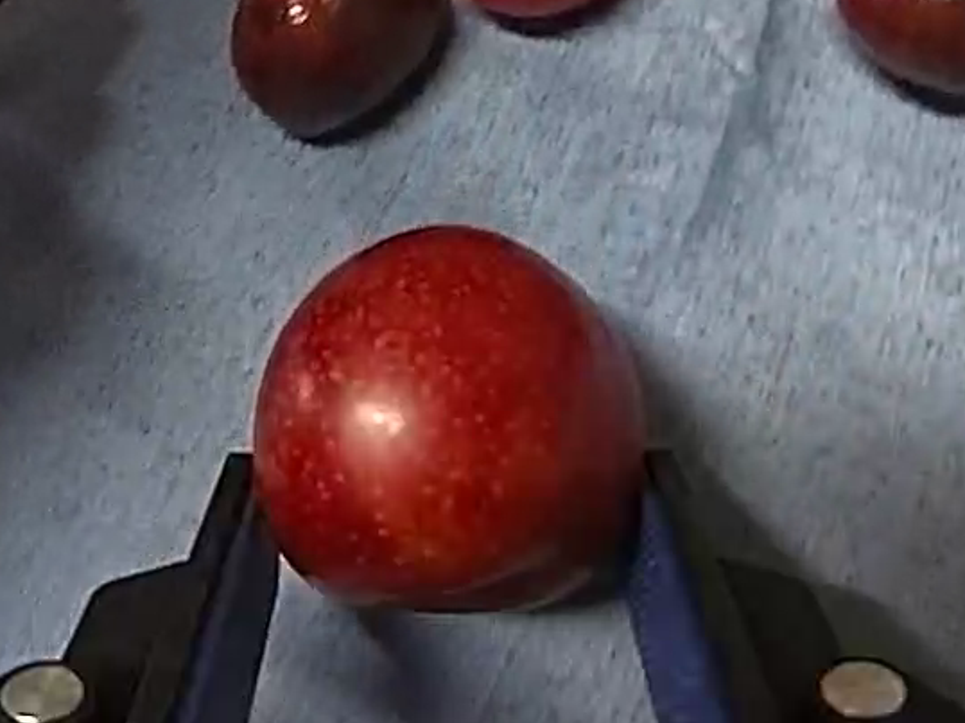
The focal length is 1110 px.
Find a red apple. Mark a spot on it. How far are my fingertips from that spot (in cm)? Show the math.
Where the fingertips would meet: pixel (466, 509), depth ≈ 12.9 cm
Red apple: pixel (447, 413), depth ≈ 9.9 cm
Ahead = object depth - fingertip depth = 9.9 - 12.9 = -3.0 cm
Right of the fingertips ≈ -0.2 cm
Down from the fingertips ≈ -1.8 cm
Distance = √(ahead² + right² + down²) = √((-3.0)² + (-0.2)² + (-1.8)²) = 3.5 cm
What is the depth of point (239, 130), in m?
0.171
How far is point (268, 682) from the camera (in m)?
0.135
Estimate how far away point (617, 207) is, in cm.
14.9
